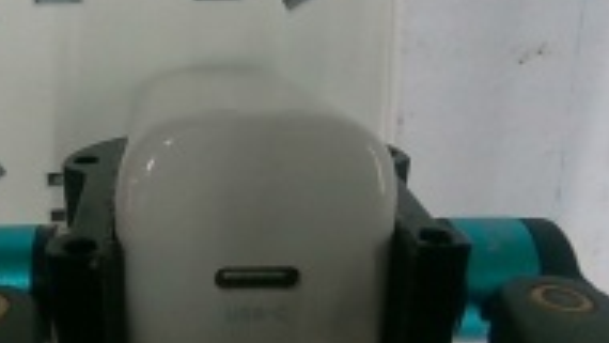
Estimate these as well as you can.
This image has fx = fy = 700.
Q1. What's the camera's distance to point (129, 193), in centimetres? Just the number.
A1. 8.4

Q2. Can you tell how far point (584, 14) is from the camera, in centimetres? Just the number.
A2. 15.9

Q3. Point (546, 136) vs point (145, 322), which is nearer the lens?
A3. point (145, 322)

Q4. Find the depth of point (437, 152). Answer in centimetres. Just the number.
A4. 15.8

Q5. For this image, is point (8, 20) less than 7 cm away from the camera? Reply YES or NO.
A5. NO

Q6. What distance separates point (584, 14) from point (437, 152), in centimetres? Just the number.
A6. 4.0

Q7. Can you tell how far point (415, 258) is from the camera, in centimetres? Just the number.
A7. 8.9

